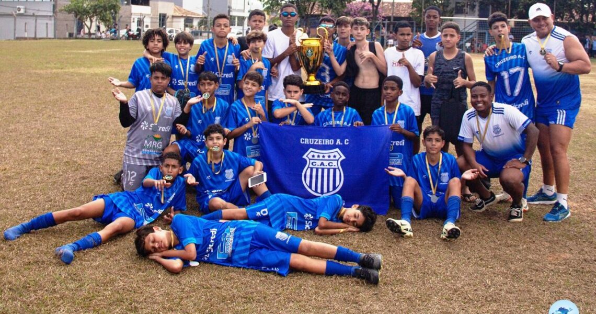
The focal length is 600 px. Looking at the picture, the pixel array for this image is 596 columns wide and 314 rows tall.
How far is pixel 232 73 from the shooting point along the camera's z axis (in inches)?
299

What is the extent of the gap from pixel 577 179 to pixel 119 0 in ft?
236

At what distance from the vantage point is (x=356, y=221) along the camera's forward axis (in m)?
5.79

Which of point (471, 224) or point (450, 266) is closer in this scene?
point (450, 266)

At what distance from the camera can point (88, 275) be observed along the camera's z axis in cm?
462

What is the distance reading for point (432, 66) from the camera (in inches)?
288

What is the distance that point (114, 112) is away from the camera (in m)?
13.0

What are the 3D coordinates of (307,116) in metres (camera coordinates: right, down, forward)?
(0.10, -0.46, 6.84)

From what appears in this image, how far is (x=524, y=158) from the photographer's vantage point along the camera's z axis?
626cm

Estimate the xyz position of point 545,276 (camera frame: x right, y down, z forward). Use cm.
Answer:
(201, 97, 487)

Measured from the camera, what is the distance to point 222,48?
7609 millimetres

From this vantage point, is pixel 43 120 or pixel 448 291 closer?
pixel 448 291

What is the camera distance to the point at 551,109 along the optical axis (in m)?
6.54

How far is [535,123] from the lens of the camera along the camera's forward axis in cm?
680

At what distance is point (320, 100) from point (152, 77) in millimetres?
2165

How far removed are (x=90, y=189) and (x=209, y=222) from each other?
2.56 m

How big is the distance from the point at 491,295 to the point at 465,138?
2.41 metres

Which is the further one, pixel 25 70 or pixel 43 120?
pixel 25 70

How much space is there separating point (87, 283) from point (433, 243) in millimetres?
3034

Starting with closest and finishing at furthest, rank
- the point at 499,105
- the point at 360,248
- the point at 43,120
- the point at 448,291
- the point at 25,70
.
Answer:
1. the point at 448,291
2. the point at 360,248
3. the point at 499,105
4. the point at 43,120
5. the point at 25,70

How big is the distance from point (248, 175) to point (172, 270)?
70.8 inches

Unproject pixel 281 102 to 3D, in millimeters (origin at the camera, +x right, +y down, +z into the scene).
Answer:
(-196, -650, 7133)

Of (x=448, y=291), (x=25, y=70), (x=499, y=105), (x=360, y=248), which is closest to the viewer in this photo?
(x=448, y=291)
